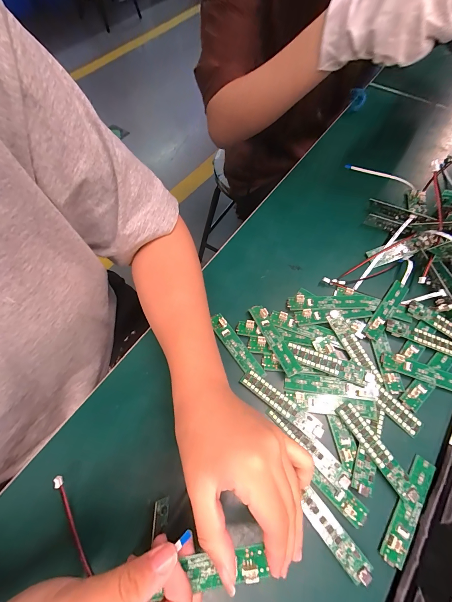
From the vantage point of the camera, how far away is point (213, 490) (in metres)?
0.163

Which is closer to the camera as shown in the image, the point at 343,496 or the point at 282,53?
the point at 343,496

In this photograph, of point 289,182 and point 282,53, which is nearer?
point 282,53

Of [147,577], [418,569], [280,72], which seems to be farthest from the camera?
[280,72]

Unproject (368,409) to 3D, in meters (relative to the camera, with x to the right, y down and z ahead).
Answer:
(0.132, 0.101, 0.246)

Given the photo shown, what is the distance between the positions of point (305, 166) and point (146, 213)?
26.5 cm

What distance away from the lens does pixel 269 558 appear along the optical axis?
160mm

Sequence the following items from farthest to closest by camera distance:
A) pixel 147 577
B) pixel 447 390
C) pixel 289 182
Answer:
pixel 289 182 → pixel 447 390 → pixel 147 577

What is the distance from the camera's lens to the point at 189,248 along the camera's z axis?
0.296 metres

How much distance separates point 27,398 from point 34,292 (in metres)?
0.106

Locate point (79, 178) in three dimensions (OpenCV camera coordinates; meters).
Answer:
(-0.114, -0.096, 0.207)

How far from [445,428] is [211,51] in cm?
51.3

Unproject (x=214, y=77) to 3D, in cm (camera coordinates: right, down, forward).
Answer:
(-1.6, -30.3, 36.0)

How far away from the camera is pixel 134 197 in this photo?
253mm

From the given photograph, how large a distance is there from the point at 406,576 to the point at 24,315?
1.133 ft

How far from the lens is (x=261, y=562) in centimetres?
16.6

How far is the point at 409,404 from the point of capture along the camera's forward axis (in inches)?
9.85

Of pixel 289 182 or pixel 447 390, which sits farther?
pixel 289 182

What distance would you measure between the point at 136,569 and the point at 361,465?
0.184 m

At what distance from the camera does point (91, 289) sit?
0.862 feet

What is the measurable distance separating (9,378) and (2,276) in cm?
8.6

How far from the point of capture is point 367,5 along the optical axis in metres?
0.215

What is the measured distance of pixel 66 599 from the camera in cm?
13.0
